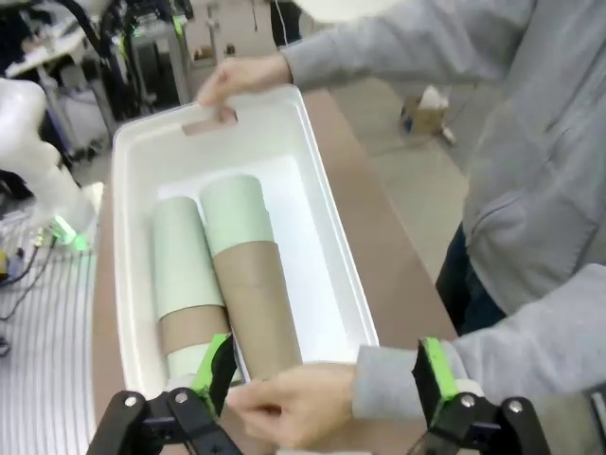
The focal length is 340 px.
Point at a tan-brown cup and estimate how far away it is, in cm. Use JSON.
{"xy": [249, 270], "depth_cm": 38.7}
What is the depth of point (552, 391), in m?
0.22
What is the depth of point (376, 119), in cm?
236.9
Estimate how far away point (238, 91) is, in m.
0.43
